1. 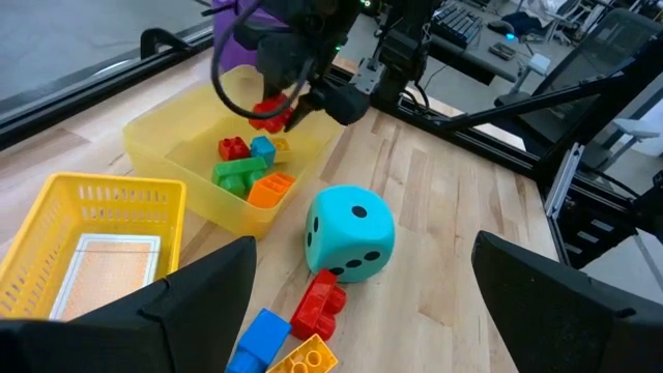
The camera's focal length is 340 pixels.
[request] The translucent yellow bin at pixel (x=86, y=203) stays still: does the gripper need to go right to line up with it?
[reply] No
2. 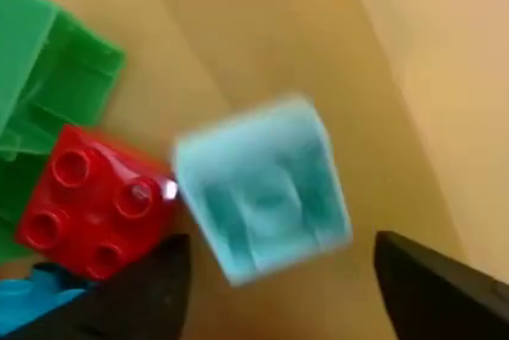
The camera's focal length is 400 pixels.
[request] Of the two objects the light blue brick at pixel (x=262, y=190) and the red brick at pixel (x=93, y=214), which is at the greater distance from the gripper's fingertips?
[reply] The red brick
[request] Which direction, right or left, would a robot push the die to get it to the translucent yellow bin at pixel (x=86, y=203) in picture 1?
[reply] Left
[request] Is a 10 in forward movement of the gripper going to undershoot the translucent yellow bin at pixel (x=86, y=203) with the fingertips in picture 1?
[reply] No
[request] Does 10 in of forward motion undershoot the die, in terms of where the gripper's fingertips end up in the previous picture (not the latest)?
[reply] No
